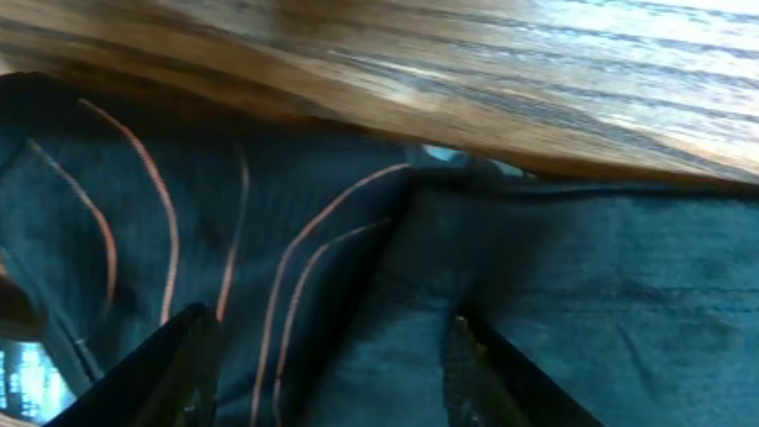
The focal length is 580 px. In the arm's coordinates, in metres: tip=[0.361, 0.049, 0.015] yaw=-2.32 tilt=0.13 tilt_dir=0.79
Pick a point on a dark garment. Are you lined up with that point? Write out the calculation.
Dark garment: at (749, 318)
Going straight down, the gripper lands at: (341, 274)
Offset right in the image: about 0.075 m
Offset up in the image: about -0.004 m
Image right, in the arm's axes = (cos(yaw), sin(yaw)) = (cos(-2.32), sin(-2.32)) = (-0.681, -0.732)
Image up, in the arm's axes = (-sin(yaw), cos(yaw)) = (0.732, -0.681)
Move = offset right * image right + offset up * image up = 0.075 * (-0.681, -0.732) + (-0.004) * (0.732, -0.681) = (-0.054, -0.052) m
Target = tip + move = (0.361, 0.049) + (-0.054, -0.052) = (0.307, -0.003) m
Distance to move = sqrt((-0.054)^2 + (-0.052)^2) = 0.075 m
Lined up (within 0.02 m)? 0.075 >= 0.02, so no
